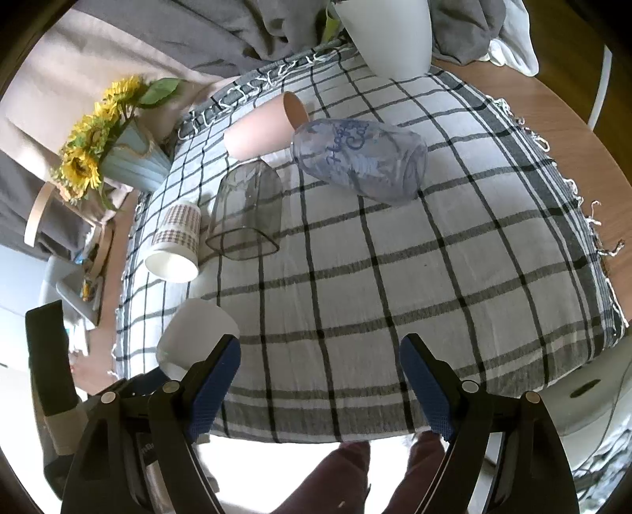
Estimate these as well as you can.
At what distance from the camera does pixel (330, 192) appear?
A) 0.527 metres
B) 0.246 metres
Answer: B) 0.246 metres
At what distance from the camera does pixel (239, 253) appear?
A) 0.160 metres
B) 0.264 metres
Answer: B) 0.264 metres
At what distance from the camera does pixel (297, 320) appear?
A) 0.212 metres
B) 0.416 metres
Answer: A) 0.212 metres
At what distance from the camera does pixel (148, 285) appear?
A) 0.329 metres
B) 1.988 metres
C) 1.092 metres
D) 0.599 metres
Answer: A) 0.329 metres
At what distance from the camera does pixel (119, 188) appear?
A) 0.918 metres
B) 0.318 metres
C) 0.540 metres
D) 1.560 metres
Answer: C) 0.540 metres
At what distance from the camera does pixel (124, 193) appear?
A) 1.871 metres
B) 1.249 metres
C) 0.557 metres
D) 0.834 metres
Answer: C) 0.557 metres
